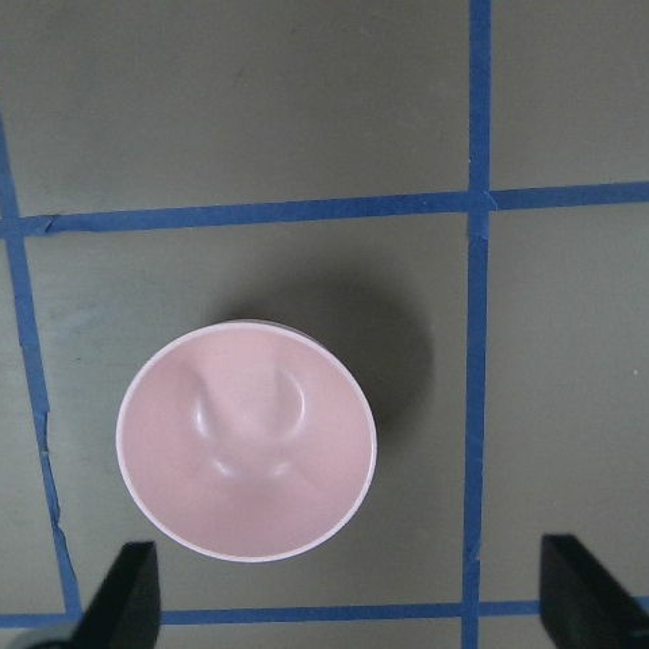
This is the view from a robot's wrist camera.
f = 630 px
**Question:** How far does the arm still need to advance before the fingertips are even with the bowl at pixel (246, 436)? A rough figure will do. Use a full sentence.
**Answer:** Along where the gripper points, the separation between its tips and the bowl is 0.19 m.

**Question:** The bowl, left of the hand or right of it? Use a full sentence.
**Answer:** Relative to my fingers, the bowl is on my left.

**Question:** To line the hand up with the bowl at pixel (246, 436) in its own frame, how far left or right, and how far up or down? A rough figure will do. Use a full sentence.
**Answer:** The alignment correction needed for the bowl at pixel (246, 436) in gripper coordinates is 0.04 m left and 0.02 m down.

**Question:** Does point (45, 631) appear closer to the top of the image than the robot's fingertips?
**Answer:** No.

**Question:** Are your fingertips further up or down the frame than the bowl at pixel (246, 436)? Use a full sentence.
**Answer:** The fingertips are further down in the frame.

